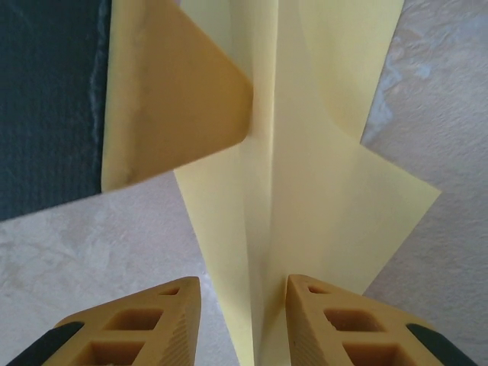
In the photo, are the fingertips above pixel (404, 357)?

Yes.

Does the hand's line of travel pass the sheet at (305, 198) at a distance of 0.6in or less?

No.

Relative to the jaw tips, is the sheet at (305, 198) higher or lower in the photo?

Higher.

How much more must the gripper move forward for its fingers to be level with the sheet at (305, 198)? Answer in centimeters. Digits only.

2.4

